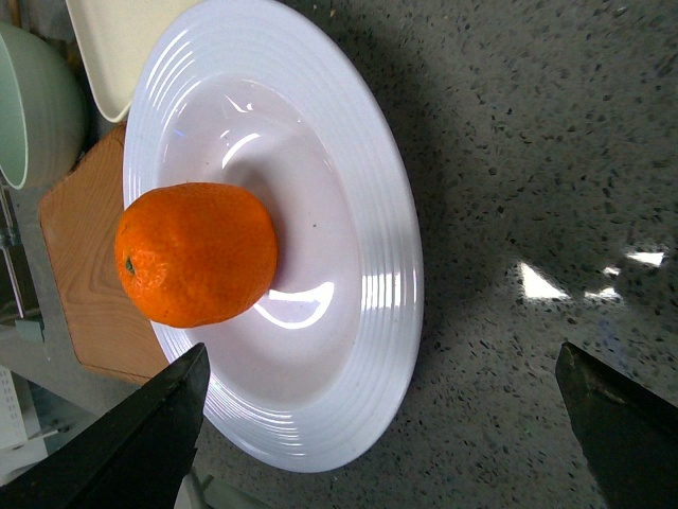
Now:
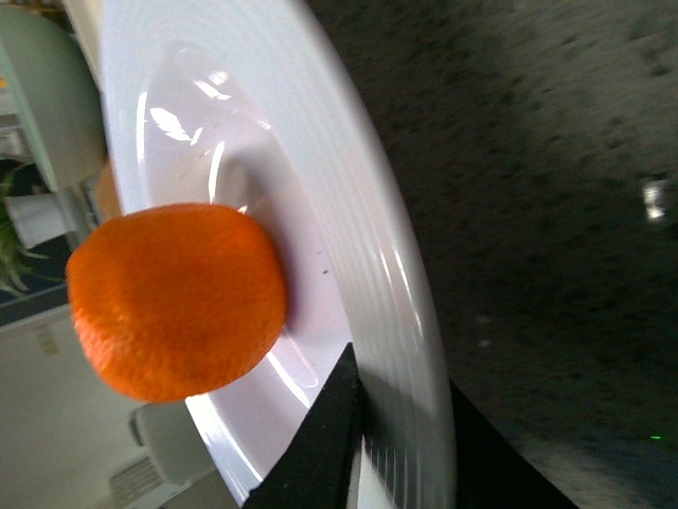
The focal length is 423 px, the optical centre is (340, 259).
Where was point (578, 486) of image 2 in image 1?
[472, 321]
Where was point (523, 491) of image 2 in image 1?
on the gripper
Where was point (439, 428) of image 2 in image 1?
on the gripper
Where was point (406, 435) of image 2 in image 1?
on the gripper
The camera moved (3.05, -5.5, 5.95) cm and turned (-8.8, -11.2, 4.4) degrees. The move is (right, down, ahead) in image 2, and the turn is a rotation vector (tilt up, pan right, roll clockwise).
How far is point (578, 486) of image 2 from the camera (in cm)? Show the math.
Same point in image 1: (472, 321)
Lens distortion: small
With the camera's turn undone = (472, 321) rotated by (8.8, 11.2, -4.4) degrees = (571, 244)
Shift in y = 244 - 486 = -242 px
Pixels from centre = 244 - 259 = -15 px
Depth = (focal length * move down - pixels from centre * move ahead) / shift = (423 * (-5.5) - (-15) * 5.95) / (-242) = (-2326.5 - (-89.25)) / (-242) = -2237.25 / (-242) = 9.2 cm
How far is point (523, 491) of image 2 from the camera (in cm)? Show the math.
Same point in image 1: it moves with the camera, so can't triangulate
Depth ~ 6.0 cm
